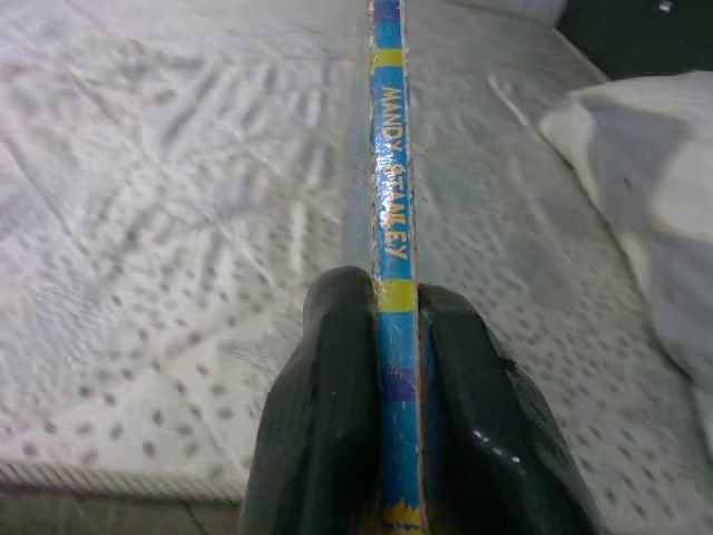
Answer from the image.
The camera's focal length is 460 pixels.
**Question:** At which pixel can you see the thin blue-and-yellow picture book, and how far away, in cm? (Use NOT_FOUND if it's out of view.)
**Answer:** (390,256), 8.1 cm

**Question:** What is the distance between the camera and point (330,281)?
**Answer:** 8.7 cm

